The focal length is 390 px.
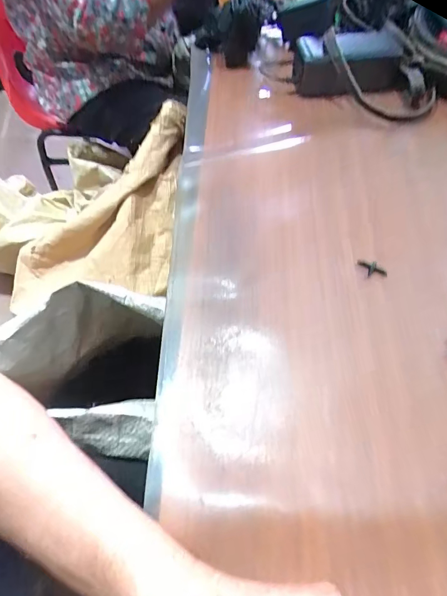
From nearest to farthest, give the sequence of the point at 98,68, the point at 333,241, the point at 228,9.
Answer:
the point at 333,241 → the point at 228,9 → the point at 98,68

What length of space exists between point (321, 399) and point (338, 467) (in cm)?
5.0

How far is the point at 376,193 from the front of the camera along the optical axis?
43.2 cm

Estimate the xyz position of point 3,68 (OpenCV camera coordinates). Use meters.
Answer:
(-0.516, -0.537, 0.914)

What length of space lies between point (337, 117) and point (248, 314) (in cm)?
32.7

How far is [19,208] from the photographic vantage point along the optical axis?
1049 millimetres

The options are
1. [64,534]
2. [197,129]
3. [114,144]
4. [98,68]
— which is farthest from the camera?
[114,144]

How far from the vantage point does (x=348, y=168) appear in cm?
43.6

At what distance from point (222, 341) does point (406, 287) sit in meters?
0.185

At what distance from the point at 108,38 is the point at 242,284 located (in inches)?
25.34

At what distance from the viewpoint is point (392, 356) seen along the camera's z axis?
331 mm

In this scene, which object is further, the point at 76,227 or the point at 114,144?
the point at 114,144

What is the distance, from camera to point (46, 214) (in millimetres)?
975

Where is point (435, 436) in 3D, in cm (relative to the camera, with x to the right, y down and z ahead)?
(15.7, 10.3, 28.9)

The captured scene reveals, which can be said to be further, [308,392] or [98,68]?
[98,68]

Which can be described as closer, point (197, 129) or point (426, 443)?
point (426, 443)

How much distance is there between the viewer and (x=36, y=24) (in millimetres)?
770

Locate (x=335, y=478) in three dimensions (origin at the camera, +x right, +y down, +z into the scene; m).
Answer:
(0.078, 0.126, 0.273)

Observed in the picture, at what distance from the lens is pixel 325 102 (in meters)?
0.531

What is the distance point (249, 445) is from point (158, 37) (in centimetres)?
92.1

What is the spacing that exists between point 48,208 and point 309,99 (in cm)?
72.9

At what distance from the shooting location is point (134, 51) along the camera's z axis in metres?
0.790

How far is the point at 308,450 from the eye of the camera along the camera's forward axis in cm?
28.5
